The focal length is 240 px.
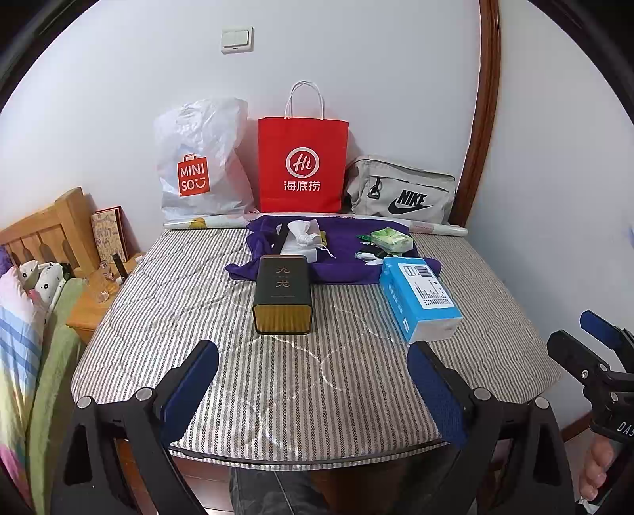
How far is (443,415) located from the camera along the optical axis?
70mm

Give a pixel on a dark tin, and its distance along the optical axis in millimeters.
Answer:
(282, 295), 327 millimeters

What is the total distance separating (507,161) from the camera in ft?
1.75

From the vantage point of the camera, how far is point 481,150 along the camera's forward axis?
2.046 ft

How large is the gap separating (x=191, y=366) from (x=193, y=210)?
1.922 ft

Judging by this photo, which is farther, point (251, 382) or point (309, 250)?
point (309, 250)

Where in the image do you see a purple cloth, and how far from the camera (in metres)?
(340, 265), 0.438 metres

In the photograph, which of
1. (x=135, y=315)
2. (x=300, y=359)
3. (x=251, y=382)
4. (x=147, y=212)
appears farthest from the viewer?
(x=147, y=212)

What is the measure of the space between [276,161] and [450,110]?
0.61 metres

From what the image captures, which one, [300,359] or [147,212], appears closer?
[300,359]

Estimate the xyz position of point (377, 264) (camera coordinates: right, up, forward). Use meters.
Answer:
(0.129, 0.025, 0.475)

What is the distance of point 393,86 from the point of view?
0.54 m

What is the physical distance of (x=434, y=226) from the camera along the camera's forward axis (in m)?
0.65

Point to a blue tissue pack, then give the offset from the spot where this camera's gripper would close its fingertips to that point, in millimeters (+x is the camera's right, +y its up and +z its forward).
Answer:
(419, 300), offset (160, -2, 209)

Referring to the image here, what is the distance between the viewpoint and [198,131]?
46.7cm

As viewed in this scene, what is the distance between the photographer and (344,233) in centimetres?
60.0

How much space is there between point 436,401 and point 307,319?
0.27 meters

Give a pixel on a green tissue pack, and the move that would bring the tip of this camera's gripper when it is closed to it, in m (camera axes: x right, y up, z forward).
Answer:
(390, 239), offset (0.153, 0.107, 0.326)

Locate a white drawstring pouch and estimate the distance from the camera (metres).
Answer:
[300, 237], 0.452 metres

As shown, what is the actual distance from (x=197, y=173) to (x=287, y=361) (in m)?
0.48

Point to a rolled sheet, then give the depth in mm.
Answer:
(209, 222), 578 mm

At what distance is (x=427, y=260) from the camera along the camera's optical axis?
1.496 ft

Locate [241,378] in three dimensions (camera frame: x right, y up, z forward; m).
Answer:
(-0.094, -0.134, 0.291)
